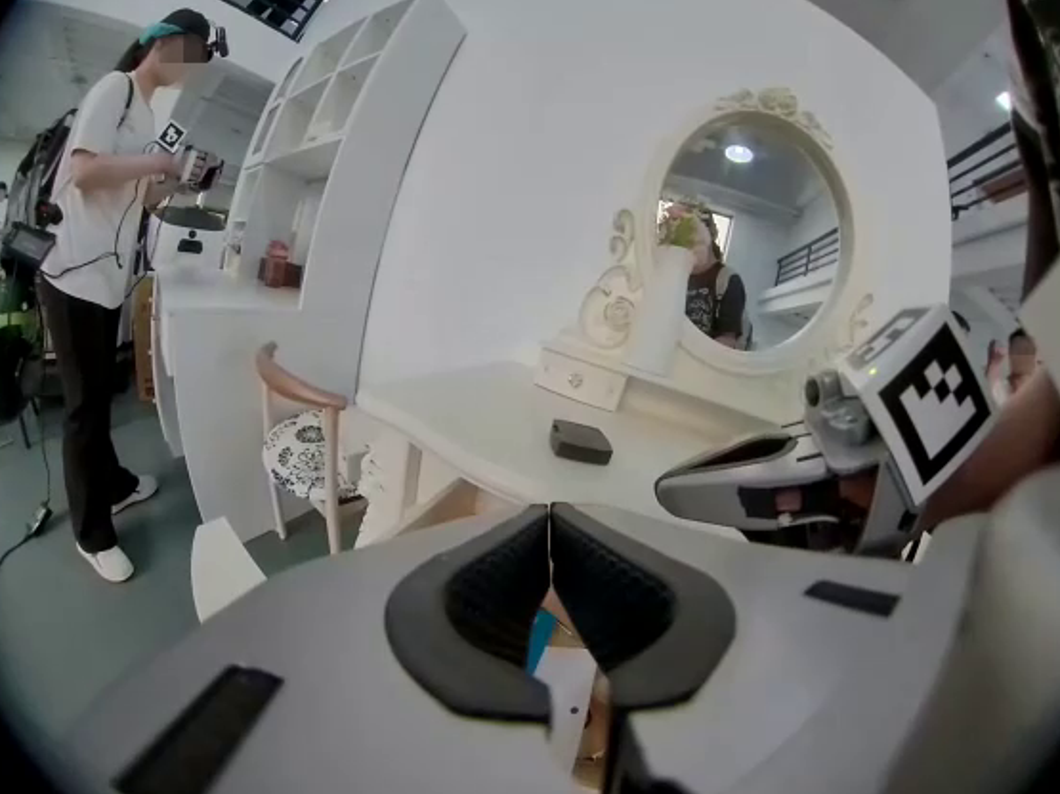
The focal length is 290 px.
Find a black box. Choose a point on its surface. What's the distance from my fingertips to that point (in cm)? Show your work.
Where the fingertips would meet: pixel (569, 502), depth ≈ 11.0 cm
Black box: pixel (583, 443), depth ≈ 30.8 cm
Ahead = object depth - fingertip depth = 30.8 - 11.0 = 19.8 cm
Right of the fingertips ≈ 2.9 cm
Down from the fingertips ≈ 2.8 cm
Total distance = √(ahead² + right² + down²) = √(19.8² + 2.9² + 2.8²) = 20.2 cm
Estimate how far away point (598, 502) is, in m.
0.244
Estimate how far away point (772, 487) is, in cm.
12.2
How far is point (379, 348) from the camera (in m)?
0.885
